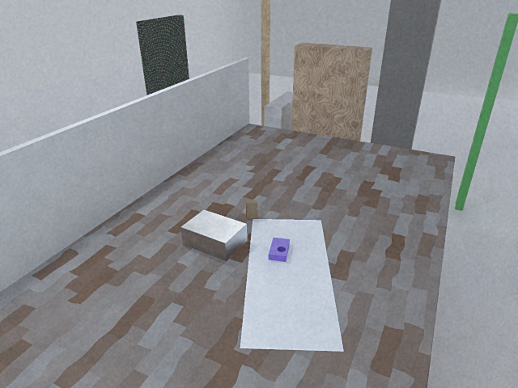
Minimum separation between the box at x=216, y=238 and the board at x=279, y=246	7.3 cm
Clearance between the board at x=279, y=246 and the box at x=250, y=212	13.2 cm
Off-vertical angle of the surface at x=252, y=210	0 deg
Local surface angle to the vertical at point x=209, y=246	0 deg
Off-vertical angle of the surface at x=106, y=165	0 deg
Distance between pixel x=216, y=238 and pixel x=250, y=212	20.3 cm
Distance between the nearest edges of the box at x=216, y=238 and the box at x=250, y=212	9.5 cm
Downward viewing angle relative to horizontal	30 deg
